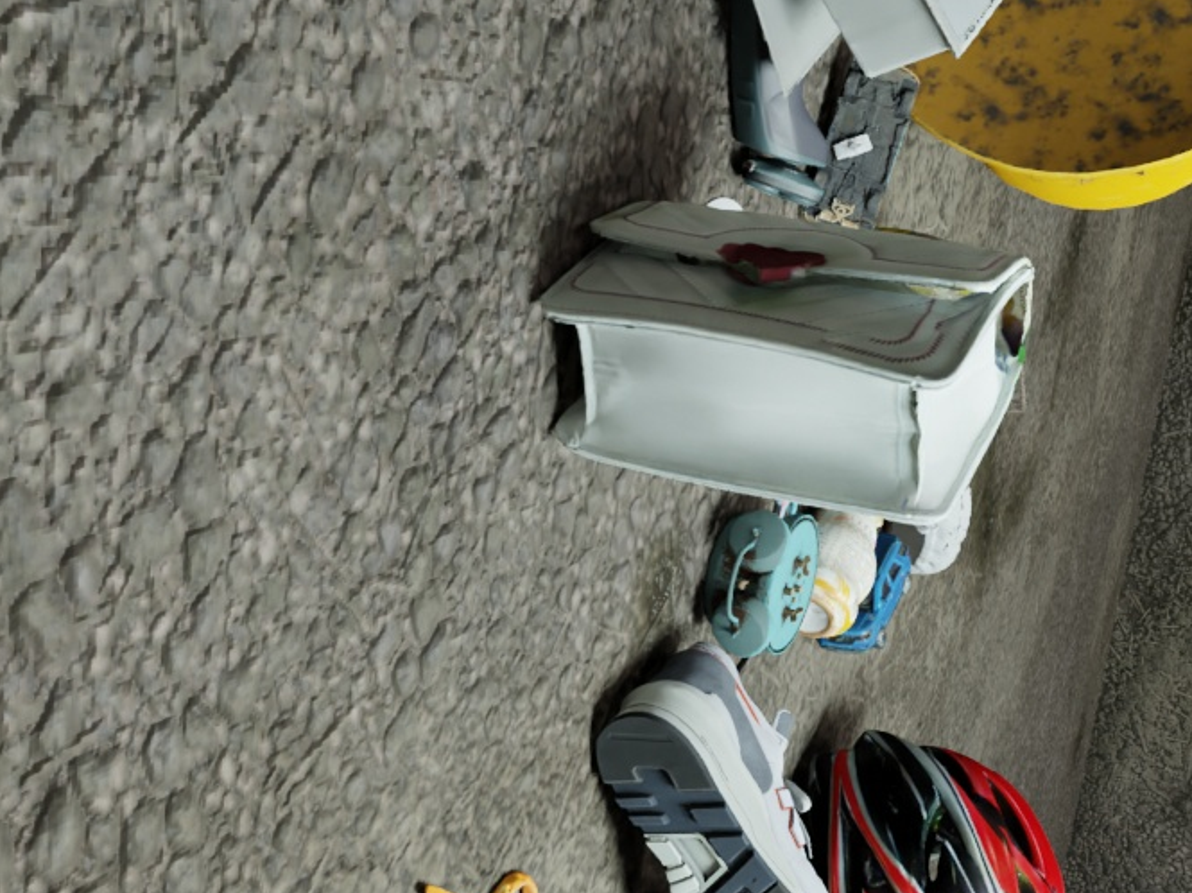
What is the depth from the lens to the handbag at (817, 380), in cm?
75.3
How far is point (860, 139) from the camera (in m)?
0.99
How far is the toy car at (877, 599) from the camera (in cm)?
124.3
